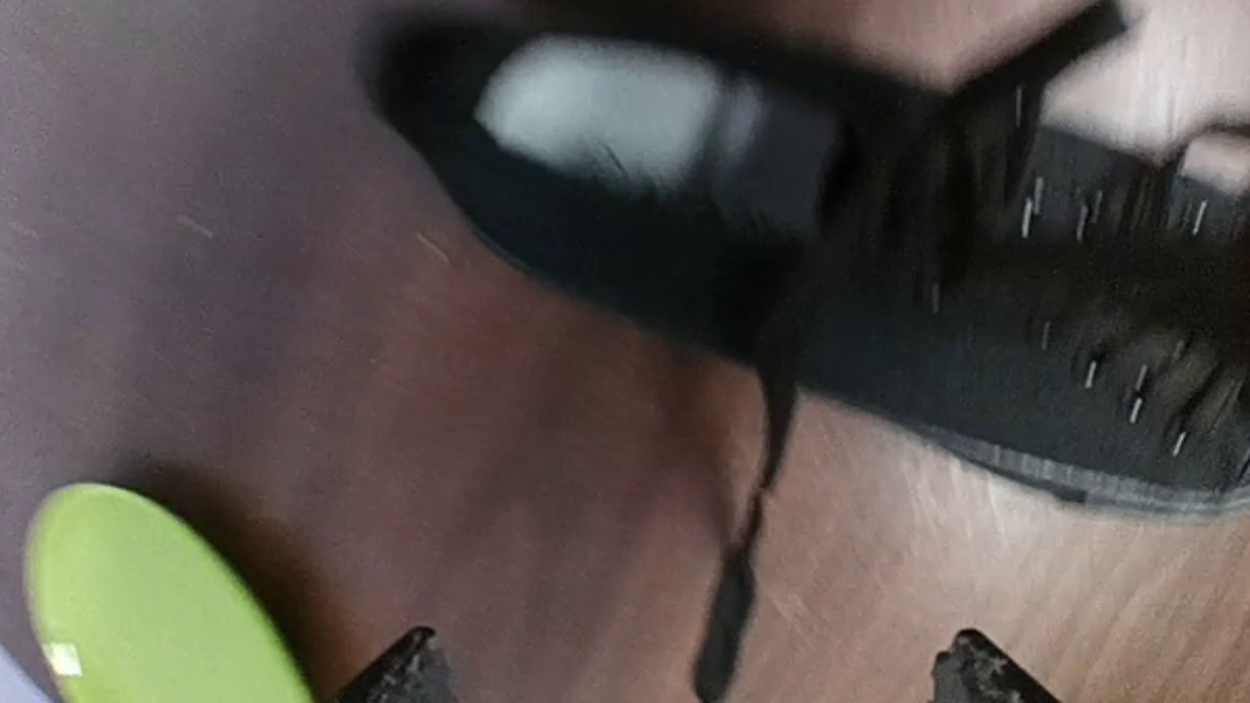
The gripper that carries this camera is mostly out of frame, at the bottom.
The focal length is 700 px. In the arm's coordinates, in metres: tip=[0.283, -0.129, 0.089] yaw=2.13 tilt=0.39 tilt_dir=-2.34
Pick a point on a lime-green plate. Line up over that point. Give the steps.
Lime-green plate: at (178, 674)
Going straight down, the gripper lands at: (724, 499)
Gap right in the image ≈ -0.201 m
Gap up in the image ≈ -0.090 m
Image right, in the arm's axes = (cos(yaw), sin(yaw)) = (cos(2.13), sin(2.13)) = (-0.531, 0.848)
Image up, in the arm's axes = (-sin(yaw), cos(yaw)) = (-0.848, -0.531)
Move = gap right · image right + gap up · image up = -0.201 · (-0.531, 0.848) + (-0.090) · (-0.848, -0.531) = (0.183, -0.123) m
Target = tip + move = (0.283, -0.129) + (0.183, -0.123) = (0.466, -0.252) m
Length of the move = √(0.183² + (-0.123)²) = 0.220 m
Lined up already (within 0.02 m)? 0.220 ≥ 0.02, so no
